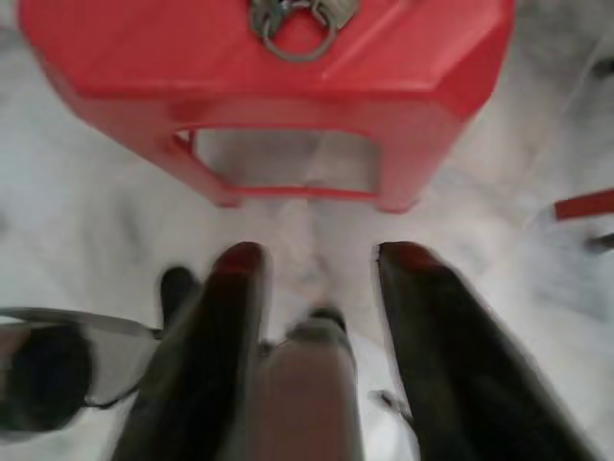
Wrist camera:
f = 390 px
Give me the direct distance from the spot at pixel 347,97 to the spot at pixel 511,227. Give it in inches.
20.3
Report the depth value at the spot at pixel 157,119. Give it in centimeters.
26.9
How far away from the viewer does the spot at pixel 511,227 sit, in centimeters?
61.7
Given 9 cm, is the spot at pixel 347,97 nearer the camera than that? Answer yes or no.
no
